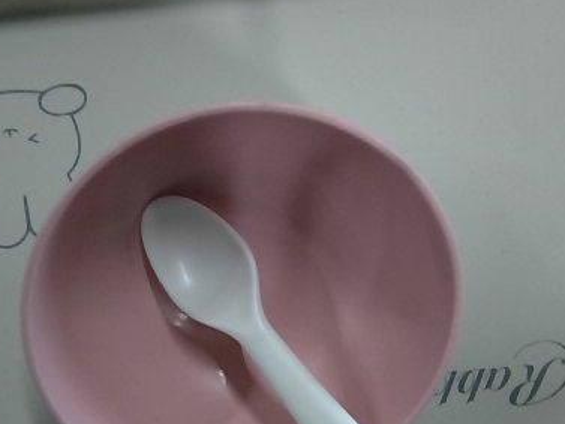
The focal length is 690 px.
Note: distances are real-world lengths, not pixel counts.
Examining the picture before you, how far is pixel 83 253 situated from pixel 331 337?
98mm

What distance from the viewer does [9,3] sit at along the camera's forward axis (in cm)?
26.2

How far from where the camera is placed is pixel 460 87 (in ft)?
0.918

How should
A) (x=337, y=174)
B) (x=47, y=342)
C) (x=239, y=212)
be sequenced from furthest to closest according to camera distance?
(x=239, y=212), (x=337, y=174), (x=47, y=342)

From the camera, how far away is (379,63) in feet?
0.908

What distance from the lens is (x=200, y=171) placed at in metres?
0.237

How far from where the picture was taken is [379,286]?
0.247 meters

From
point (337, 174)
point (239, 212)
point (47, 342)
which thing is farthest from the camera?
point (239, 212)

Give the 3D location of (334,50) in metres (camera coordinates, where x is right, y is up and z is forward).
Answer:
(0.020, 0.063, 0.275)

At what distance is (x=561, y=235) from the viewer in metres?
0.289

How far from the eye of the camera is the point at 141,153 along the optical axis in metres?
0.209

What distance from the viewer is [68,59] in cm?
26.9

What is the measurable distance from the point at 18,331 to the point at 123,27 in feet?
0.434

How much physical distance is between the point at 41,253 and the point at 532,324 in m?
0.200

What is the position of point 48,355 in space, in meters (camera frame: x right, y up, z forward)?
(-0.073, -0.045, 0.208)

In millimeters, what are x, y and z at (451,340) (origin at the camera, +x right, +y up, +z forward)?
(54, -41, 225)

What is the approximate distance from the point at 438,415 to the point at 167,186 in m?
0.152

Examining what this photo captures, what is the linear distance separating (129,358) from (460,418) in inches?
5.68

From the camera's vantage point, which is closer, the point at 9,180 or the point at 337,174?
the point at 337,174

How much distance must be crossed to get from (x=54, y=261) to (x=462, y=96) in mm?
168

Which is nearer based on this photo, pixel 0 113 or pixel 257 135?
pixel 257 135

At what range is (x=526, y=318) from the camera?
292 millimetres
